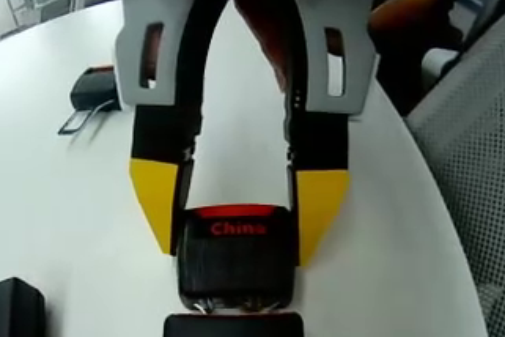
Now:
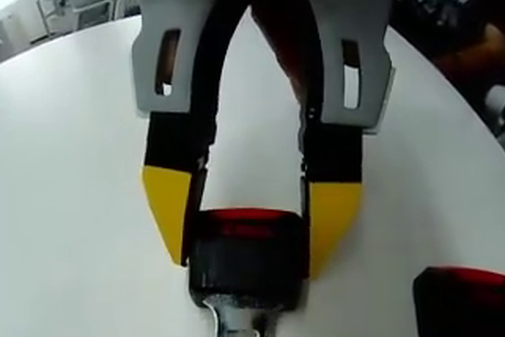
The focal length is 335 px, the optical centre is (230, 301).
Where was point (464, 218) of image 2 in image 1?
hidden
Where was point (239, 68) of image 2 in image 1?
hidden
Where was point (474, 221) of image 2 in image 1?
hidden
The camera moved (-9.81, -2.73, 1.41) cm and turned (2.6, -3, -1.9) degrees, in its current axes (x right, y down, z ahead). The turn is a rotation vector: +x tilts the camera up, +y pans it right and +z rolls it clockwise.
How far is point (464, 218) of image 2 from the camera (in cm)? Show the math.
In image 1: hidden, so can't triangulate
Depth by eye ≈ 17.7 cm
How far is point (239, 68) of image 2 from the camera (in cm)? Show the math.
In image 1: hidden, so can't triangulate
Depth by eye ≈ 26.8 cm
